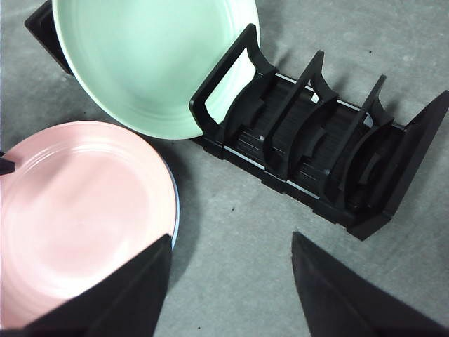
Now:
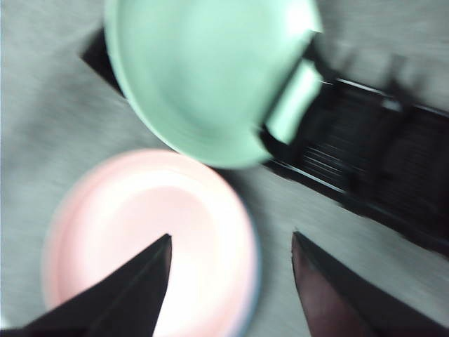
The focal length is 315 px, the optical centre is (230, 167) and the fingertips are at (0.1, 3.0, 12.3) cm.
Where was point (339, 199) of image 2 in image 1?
[261, 176]
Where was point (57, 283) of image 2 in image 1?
out of view
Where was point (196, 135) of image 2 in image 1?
[138, 109]
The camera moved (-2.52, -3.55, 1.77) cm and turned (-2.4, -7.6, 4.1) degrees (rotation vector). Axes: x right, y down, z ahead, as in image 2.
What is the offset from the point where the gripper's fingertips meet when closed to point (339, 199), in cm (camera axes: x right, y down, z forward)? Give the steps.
Same point in image 1: (261, 176)
Lens distortion: small
With the camera's turn undone = (261, 176) rotated by (2.4, 7.6, -4.1) degrees = (304, 159)
Shift in y = 159 - 199 = -40 px
Pixels from centre = 159 - 167 = -8 px
Depth = (focal length · move down - pixels from centre · move ahead) / shift = (315 · (-3.55) - (-8) · 1.77) / (-40) = (-1118.25 - (-14.16)) / (-40) = -1104.09 / (-40) = 27.6 cm
Right of the camera = (x - centre x) · depth / focal length = (339 - 230) · 27.6 / 315 = 9.6 cm
Down from the camera = (y - centre y) · depth / focal length = (199 - 167) · 27.6 / 315 = 2.8 cm
From the fingertips = (right, down, depth) - fingertips = (9.6, 2.8, 27.6) - (0.1, 3.0, 12.3) = (9.5, -0.2, 15.3) cm
Would the fingertips close on that exact spot? no
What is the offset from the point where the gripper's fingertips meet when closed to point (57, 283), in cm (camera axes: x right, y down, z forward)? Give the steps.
Same point in image 1: out of view, so can't triangulate
Depth ≈ 30.6 cm
Right of the camera ≈ -16.6 cm
Down from the camera ≈ 11.2 cm
From the fingertips = (right, down, depth) - fingertips = (-16.6, 11.2, 30.6) - (0.1, 3.0, 12.3) = (-16.7, 8.2, 18.3) cm
Would the fingertips close on that exact spot? no
